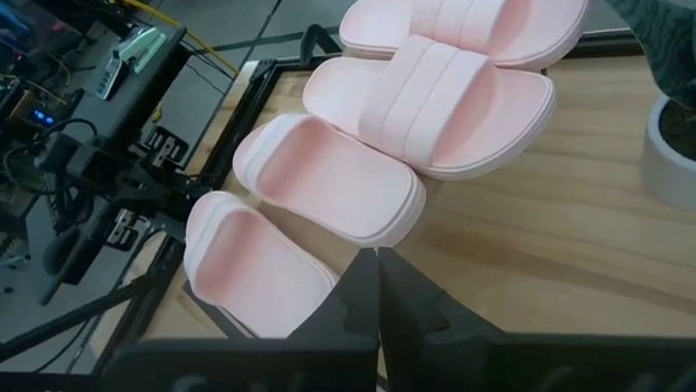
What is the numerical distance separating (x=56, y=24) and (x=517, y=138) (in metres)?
1.031

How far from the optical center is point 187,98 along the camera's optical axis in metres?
3.192

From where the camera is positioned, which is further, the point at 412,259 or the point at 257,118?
the point at 257,118

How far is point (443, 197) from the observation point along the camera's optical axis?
0.455m

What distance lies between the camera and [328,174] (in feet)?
1.103

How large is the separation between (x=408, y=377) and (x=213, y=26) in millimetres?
4425

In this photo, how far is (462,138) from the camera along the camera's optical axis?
10.58 inches

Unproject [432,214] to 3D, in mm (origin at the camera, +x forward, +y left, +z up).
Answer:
(454, -107, -23)

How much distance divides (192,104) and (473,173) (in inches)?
127.87

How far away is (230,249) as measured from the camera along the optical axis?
341mm

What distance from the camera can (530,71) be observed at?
0.897 feet

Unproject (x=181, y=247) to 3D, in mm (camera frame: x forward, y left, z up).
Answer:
(728, 341, -105)

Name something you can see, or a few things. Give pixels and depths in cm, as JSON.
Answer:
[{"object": "slides", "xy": [324, 178], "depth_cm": 33.6}]

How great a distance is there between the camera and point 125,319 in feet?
2.360

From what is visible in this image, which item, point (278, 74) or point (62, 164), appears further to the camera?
point (278, 74)

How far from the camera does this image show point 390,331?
0.082 meters

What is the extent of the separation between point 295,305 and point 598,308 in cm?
27.2

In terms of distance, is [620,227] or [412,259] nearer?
[620,227]
